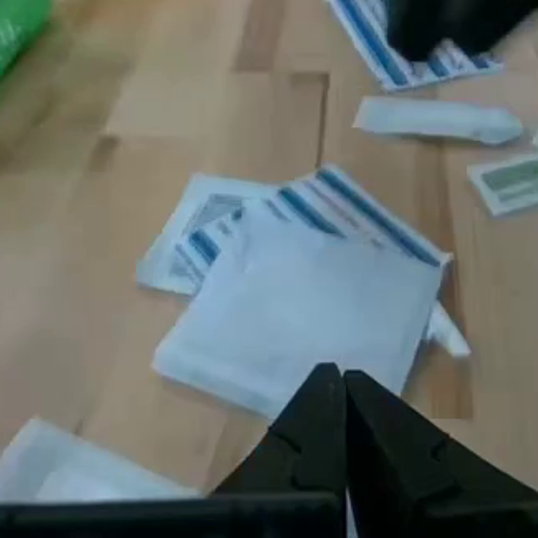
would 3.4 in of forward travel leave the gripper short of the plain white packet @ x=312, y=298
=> Nope.
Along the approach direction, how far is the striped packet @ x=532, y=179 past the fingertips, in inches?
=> 3.3
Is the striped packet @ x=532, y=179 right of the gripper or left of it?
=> right
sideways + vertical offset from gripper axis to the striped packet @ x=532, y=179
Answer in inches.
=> right by 2.6, then up by 1.2
